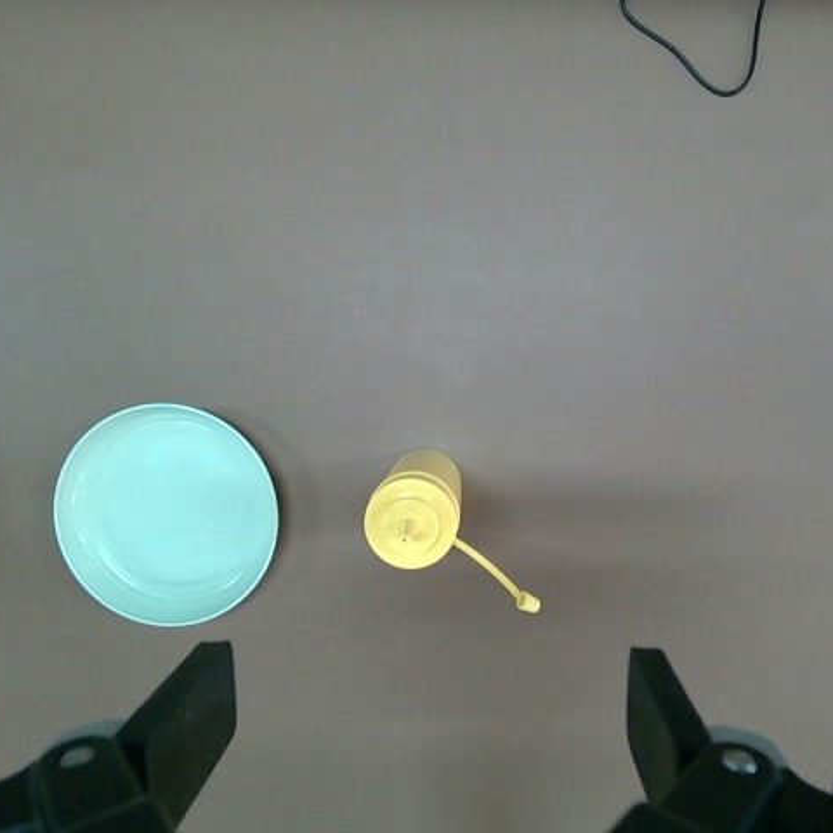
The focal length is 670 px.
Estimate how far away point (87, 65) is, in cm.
58.2
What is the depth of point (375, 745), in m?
0.623
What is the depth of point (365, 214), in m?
0.587
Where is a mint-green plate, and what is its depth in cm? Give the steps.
Location: (167, 495)
Opposite edges: (54, 515), (276, 515)
Size in pixels = 276 - 54 = 222 px
Physical size ~ 19.5 cm
Depth = focal length * physical size / size in pixels = 670 * 19.5 / 222 = 58.9 cm
